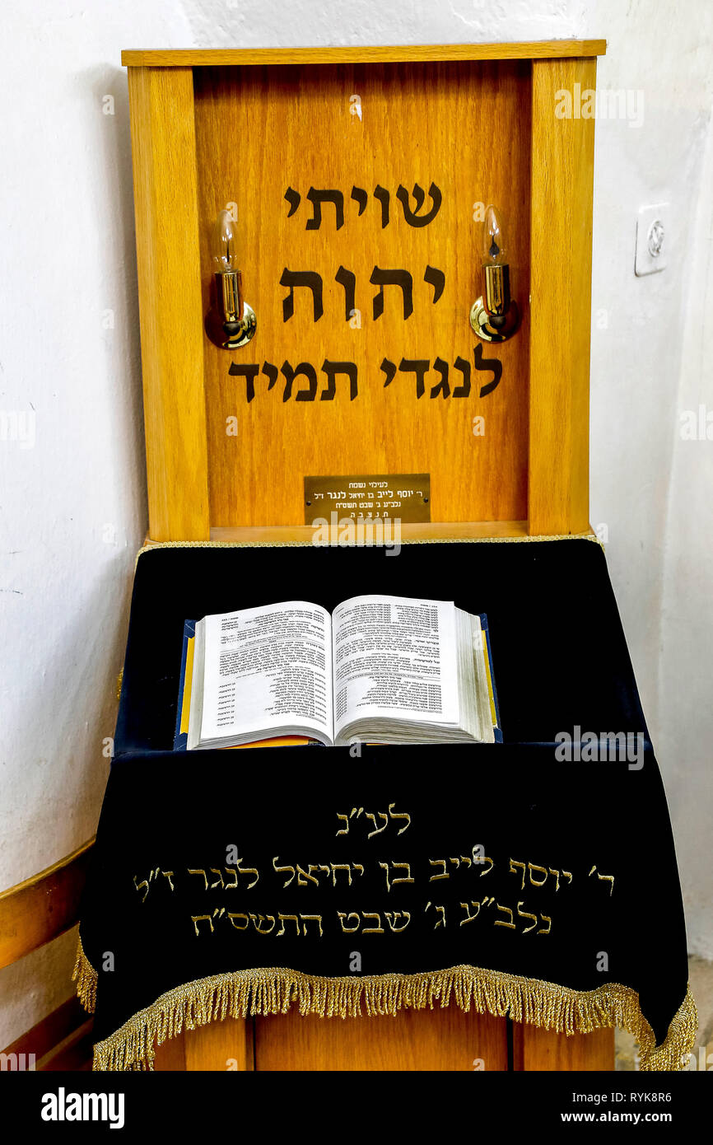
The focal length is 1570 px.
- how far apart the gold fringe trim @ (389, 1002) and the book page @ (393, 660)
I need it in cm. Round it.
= 36
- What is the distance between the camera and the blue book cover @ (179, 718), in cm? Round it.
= 167
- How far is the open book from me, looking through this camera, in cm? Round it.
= 168
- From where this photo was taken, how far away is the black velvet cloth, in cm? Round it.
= 160
